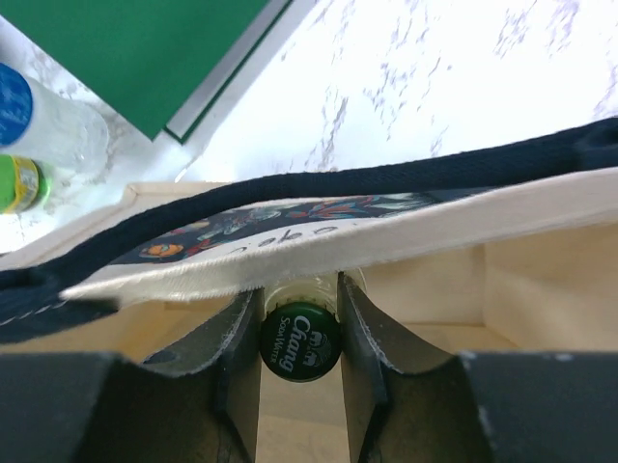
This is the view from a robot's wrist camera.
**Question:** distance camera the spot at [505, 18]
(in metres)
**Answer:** 0.346

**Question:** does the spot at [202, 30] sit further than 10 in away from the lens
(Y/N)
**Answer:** Y.

